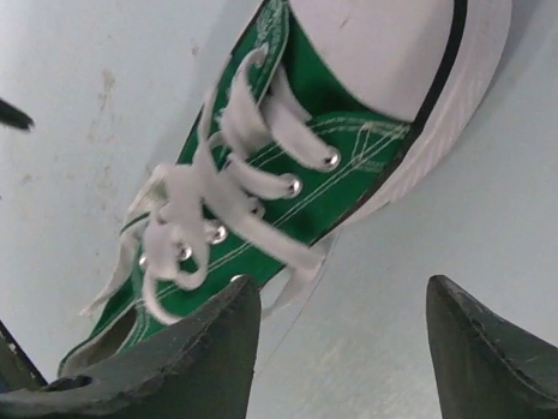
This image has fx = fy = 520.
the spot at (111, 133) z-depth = 318 mm
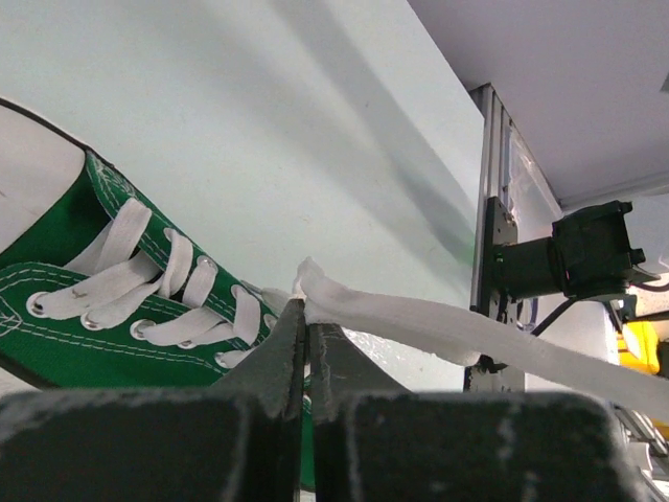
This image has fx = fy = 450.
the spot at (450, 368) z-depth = 412 mm
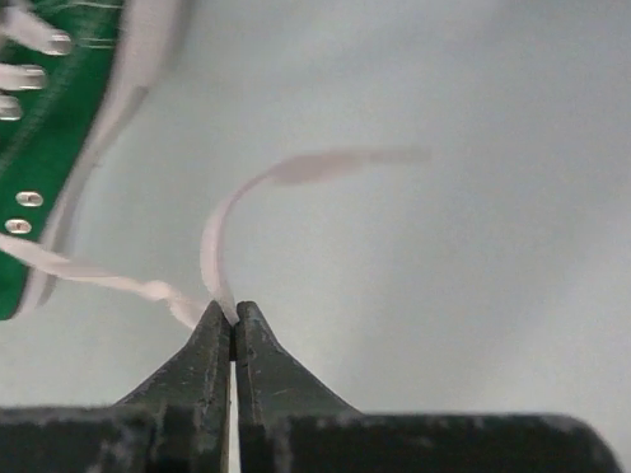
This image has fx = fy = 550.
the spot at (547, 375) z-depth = 219 mm
